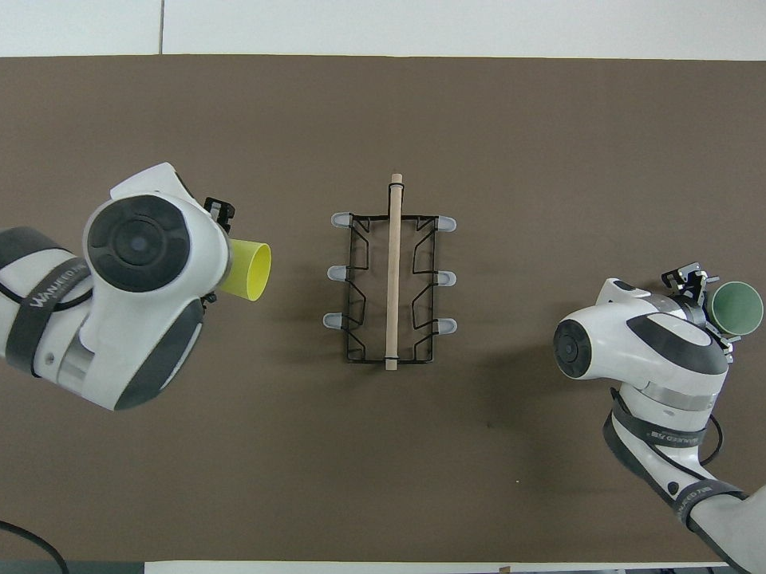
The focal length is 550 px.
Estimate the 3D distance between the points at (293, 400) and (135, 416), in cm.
24.0
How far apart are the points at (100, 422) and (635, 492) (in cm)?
81.4
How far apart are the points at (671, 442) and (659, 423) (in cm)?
2.6
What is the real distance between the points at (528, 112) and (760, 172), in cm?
38.5
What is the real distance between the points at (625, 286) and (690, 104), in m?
0.364
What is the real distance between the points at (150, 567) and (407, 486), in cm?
39.6
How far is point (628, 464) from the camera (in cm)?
62.3
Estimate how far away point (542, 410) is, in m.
0.840
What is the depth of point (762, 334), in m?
0.848
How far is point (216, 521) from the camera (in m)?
0.817
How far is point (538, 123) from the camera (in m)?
0.887
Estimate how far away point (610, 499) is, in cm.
81.9
